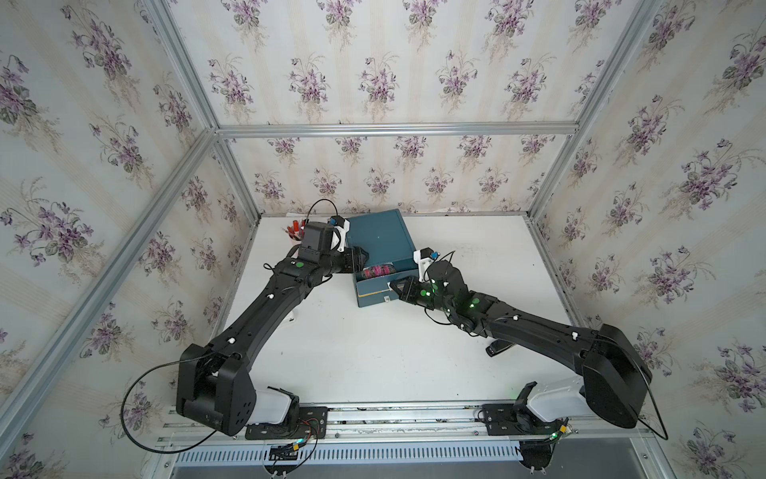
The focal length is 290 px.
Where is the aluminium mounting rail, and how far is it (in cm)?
(510, 422), 74.2 cm
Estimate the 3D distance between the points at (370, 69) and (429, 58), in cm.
17.3
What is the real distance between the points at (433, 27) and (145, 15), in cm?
70.6
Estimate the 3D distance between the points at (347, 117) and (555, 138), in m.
0.721
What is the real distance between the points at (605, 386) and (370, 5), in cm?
93.8
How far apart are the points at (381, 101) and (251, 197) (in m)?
0.637
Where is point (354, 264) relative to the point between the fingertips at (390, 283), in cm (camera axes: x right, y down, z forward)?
-9.0, -5.9, -7.6
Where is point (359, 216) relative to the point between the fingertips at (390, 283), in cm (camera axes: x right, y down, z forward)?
-9.3, -19.4, 11.0
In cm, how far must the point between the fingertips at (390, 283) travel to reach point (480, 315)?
27.9
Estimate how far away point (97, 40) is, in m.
0.586
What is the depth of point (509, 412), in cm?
75.6
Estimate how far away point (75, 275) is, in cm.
54.3
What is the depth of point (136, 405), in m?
0.670
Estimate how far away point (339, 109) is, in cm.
93.6
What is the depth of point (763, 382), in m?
0.532
